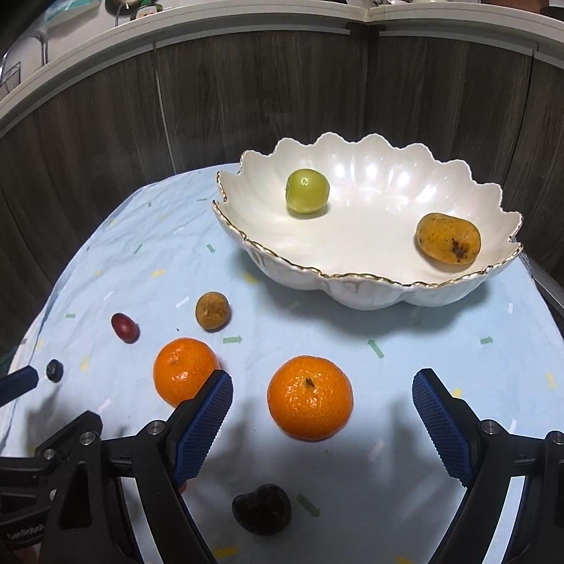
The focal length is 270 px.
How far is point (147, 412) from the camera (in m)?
0.141
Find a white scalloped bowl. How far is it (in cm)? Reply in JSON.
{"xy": [357, 251], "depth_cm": 24.1}
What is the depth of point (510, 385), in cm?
15.3
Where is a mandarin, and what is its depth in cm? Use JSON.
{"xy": [309, 392], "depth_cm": 12.6}
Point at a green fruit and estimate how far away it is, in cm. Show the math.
Position in the image: (307, 192)
Edges: (285, 191), (329, 191)
Apparent size = 329 - 285 = 44 px
Actual size ~ 4.4 cm
Distance = focal length * actual size / apparent size = 270 * 4.4 / 44 = 27.0 cm
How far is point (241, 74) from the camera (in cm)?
35.4
